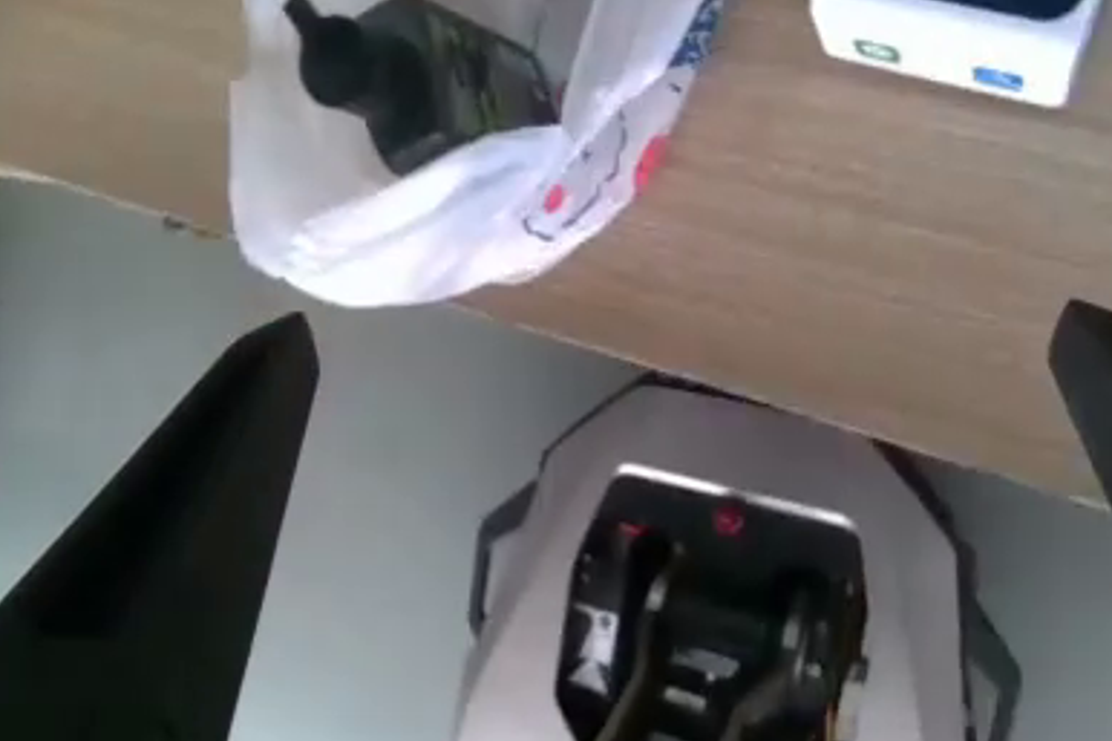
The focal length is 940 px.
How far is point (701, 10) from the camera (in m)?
0.38
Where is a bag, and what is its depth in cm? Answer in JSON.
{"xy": [378, 229], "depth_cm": 35.3}
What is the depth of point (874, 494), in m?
0.88
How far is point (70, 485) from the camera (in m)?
1.57
